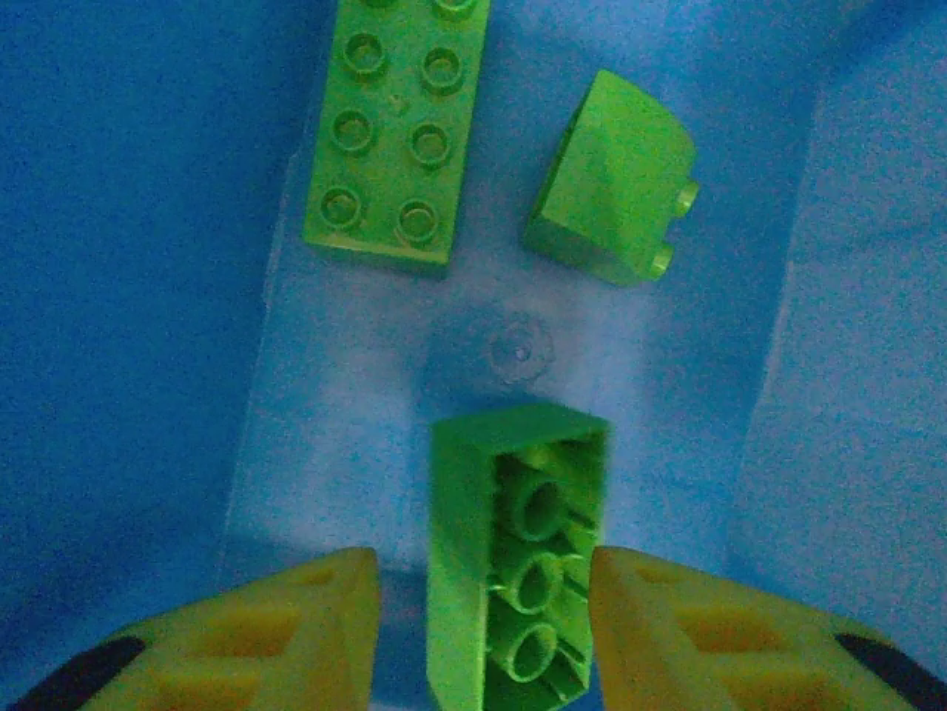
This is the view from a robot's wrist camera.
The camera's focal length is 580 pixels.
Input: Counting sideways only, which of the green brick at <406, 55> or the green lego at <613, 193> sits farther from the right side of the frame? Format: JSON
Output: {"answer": "the green brick"}
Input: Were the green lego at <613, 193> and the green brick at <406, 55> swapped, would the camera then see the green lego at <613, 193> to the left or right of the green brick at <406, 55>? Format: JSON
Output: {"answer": "left"}
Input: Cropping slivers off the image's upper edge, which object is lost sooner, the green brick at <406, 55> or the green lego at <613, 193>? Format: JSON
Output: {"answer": "the green brick"}
